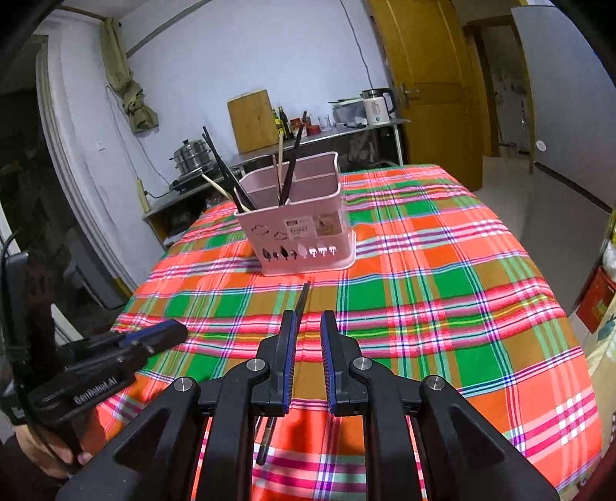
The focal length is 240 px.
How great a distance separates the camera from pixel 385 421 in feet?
0.170

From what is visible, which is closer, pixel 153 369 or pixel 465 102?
pixel 153 369

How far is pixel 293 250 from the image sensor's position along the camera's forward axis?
1.082ft

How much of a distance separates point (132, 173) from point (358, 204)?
1.540 meters

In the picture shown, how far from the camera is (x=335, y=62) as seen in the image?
132.4 cm

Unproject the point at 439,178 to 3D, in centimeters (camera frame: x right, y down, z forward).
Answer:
(30.3, -18.3, 45.9)

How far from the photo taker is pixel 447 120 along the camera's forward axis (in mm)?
1323

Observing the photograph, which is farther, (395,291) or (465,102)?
(465,102)

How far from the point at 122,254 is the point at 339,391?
152.6 centimetres

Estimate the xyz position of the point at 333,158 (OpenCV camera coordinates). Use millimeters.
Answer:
(39, -145, 319)

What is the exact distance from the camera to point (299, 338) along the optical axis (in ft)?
0.838

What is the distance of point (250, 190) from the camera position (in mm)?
354

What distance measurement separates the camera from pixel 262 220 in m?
0.305

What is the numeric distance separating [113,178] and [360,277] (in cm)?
152.8

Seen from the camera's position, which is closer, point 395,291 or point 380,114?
point 395,291

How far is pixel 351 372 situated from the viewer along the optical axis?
2.99 inches

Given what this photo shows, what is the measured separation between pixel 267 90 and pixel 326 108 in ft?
1.523

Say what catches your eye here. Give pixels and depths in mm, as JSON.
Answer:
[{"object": "pink utensil holder", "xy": [304, 231], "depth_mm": 306}]
